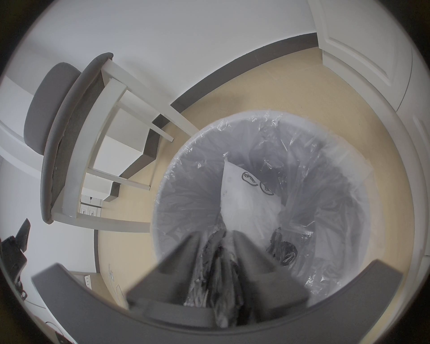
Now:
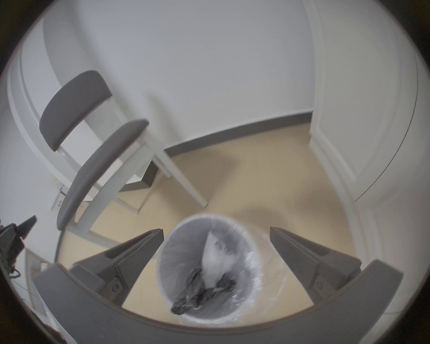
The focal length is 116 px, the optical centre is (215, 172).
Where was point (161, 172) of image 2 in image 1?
[163, 138]
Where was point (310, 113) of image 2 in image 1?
[314, 33]
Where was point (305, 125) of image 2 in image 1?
[311, 49]
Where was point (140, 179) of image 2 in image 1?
[141, 153]
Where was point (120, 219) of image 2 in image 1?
[135, 202]
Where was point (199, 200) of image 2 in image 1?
hidden
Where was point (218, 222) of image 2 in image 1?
[235, 132]
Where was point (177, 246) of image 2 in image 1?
[181, 198]
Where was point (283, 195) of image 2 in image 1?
[312, 116]
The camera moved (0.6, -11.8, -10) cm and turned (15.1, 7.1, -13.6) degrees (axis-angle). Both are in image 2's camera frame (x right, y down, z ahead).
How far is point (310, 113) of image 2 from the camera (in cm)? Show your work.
In image 1: (314, 33)
Lens distortion: too large to triangulate
Depth ≈ 57.1 cm
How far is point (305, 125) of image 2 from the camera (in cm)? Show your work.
In image 1: (311, 49)
Lens distortion: too large to triangulate
Depth ≈ 63.5 cm
